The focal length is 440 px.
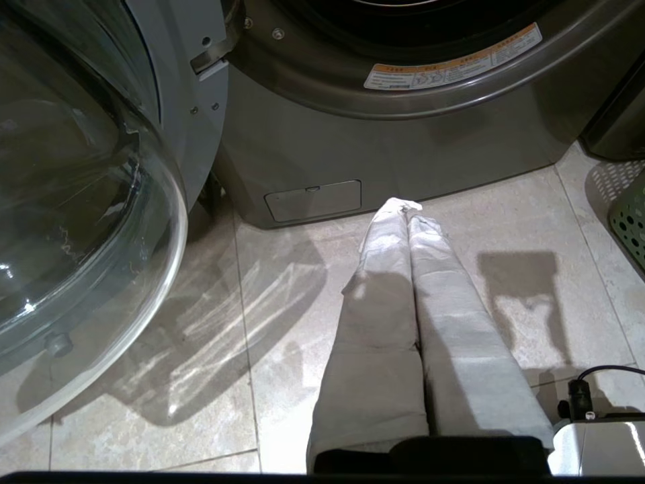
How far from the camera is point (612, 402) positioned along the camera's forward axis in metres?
0.671

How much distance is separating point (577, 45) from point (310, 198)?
445 mm

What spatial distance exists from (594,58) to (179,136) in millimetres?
537

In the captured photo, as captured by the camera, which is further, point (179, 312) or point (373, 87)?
point (179, 312)

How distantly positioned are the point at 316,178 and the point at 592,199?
1.830ft

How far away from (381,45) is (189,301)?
546mm

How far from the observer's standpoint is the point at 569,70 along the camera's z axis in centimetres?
56.5

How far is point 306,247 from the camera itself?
83.2 centimetres

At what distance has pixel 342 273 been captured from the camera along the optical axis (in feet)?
2.646

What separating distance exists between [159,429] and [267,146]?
0.494m

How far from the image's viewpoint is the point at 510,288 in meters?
0.764

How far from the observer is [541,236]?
2.614 ft

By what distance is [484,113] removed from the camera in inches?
24.14

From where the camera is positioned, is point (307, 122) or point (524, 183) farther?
point (524, 183)

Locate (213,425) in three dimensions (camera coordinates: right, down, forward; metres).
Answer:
(-0.174, 0.299, 0.727)

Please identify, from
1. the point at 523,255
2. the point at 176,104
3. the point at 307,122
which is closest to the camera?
the point at 176,104

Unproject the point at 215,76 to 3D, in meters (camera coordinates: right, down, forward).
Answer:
(-0.090, -0.142, 0.386)

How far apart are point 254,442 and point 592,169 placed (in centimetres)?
82.1

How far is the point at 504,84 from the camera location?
56.7 centimetres

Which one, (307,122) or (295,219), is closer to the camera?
(307,122)

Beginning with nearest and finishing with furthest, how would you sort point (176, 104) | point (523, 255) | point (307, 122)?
point (176, 104)
point (307, 122)
point (523, 255)

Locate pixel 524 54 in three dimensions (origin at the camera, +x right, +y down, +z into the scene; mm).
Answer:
(266, -247, 550)

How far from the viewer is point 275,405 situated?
730 millimetres
